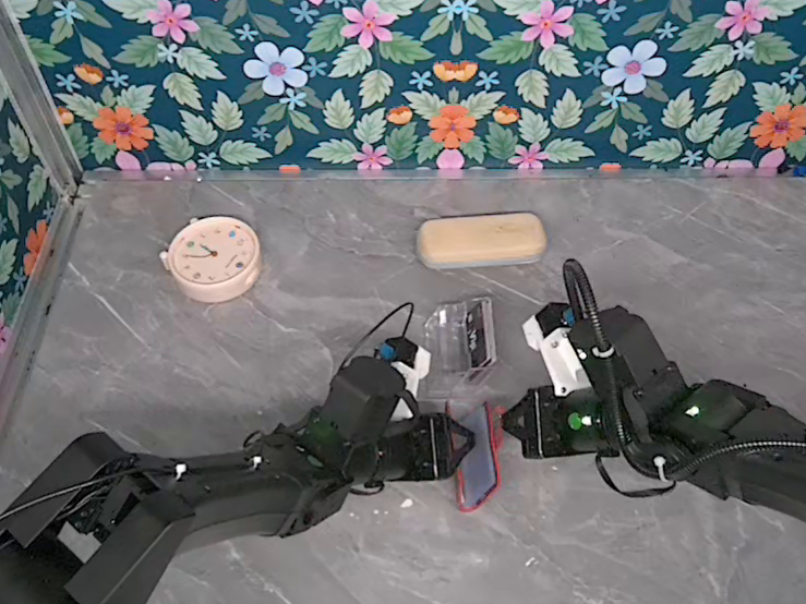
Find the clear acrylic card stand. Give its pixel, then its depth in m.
(466, 329), 0.998 m
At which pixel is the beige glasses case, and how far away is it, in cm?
(445, 240), 110.3 cm
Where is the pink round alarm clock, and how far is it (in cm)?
(216, 257), 110.6 cm
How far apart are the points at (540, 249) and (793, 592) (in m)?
0.501
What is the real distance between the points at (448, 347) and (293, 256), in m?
0.269
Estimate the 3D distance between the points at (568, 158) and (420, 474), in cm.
62.5
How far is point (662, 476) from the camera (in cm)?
61.5
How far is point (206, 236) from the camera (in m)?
1.127
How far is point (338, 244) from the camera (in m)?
1.152
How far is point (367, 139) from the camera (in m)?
1.226
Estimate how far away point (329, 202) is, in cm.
120.7
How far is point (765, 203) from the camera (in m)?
1.204
